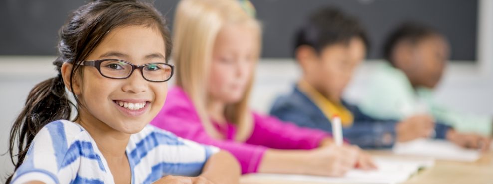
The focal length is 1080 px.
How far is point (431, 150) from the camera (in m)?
2.353
